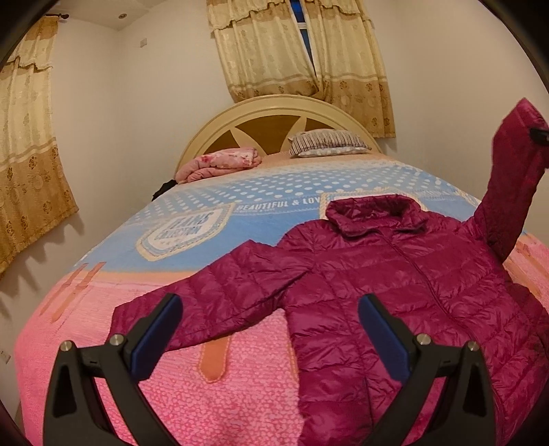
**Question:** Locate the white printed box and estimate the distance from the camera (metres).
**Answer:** I can't answer that: there isn't a white printed box in the photo.

**Question:** Locate a headboard with one point.
**Answer:** (x=275, y=113)

